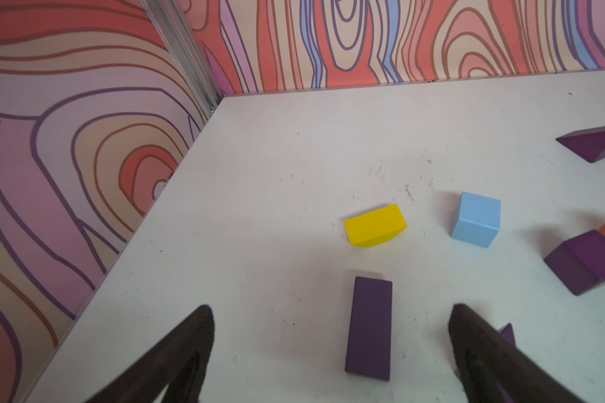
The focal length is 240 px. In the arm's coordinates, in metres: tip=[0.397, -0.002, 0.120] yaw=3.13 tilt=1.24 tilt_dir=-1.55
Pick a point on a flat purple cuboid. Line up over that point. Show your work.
Flat purple cuboid: at (368, 327)
Going straight down, the gripper lands at: (347, 367)
Offset right in the picture ≈ 0.017 m
Offset up in the picture ≈ 0.021 m
Picture right, in the arm's axes = (cos(yaw), sin(yaw)) = (cos(3.13), sin(3.13)) = (-1.000, 0.012)
Picture up, in the arm's axes = (-sin(yaw), cos(yaw)) = (-0.012, -1.000)
Move = offset right × picture right + offset up × picture up = 0.017 × (-1.000, 0.012) + 0.021 × (-0.012, -1.000) = (-0.017, -0.021) m
Goal = tip + move = (0.397, -0.002) + (-0.017, -0.021) = (0.380, -0.023) m
Distance to move = √((-0.017)² + (-0.021)²) = 0.027 m
Lined up before moving (within 0.02 m)? 0.027 ≥ 0.02, so no
